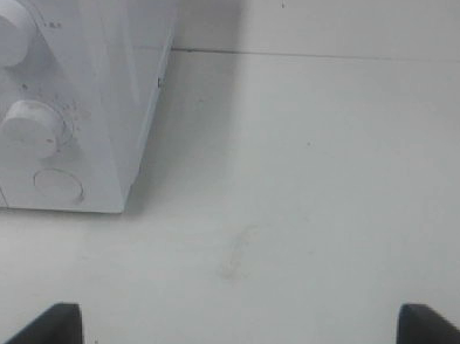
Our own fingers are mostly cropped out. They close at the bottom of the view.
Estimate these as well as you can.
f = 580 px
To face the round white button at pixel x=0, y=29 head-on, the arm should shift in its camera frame up.
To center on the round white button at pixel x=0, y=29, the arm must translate left.
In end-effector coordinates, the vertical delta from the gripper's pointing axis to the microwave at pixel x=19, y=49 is 0.028 meters up.
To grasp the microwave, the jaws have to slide left.
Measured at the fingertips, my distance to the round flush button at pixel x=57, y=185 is 0.345 meters.
